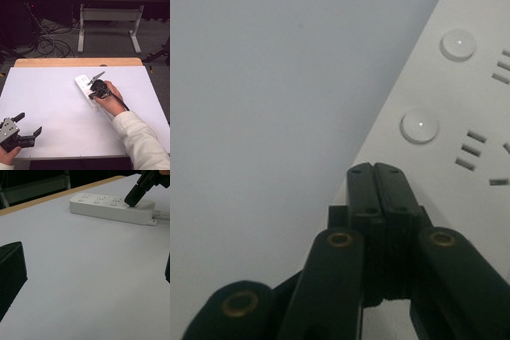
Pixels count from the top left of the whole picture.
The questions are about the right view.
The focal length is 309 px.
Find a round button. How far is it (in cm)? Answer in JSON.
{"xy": [419, 126], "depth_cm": 11.9}
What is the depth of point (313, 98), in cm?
15.9
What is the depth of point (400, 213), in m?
0.074
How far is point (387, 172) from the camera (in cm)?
9.2
